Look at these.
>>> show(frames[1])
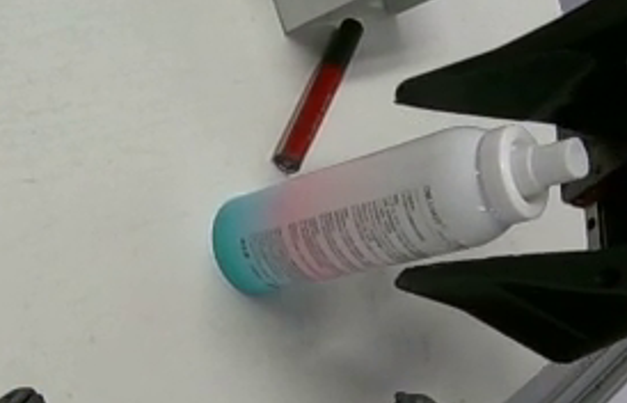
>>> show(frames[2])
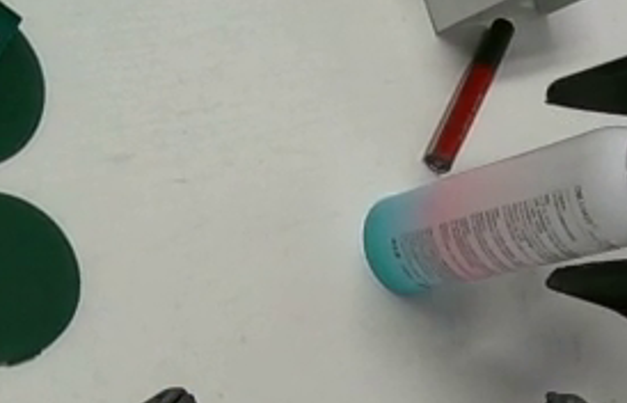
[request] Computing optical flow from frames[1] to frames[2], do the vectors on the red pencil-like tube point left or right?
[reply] Right.
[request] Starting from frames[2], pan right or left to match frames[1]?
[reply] Right.
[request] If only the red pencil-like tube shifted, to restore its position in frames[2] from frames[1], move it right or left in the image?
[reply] Right.
